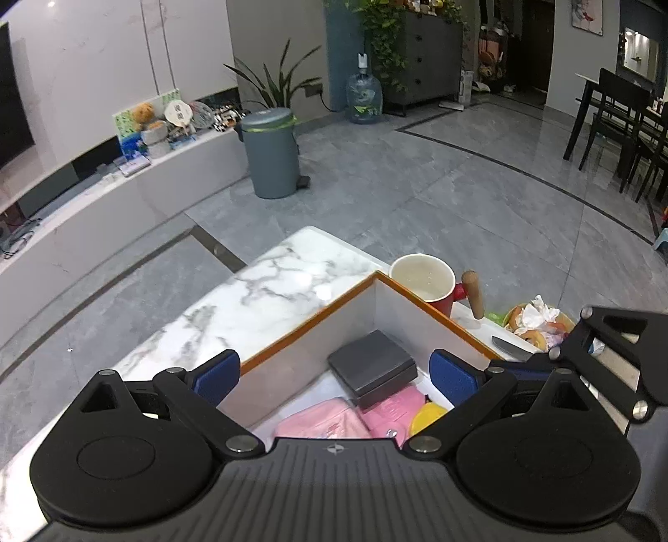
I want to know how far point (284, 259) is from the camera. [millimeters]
522 mm

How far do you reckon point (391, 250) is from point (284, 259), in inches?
27.3 in

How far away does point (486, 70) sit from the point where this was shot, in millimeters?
3449 mm

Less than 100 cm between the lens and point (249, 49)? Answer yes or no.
no

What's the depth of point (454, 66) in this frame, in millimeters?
2509 mm

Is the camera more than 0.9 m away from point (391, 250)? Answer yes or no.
yes

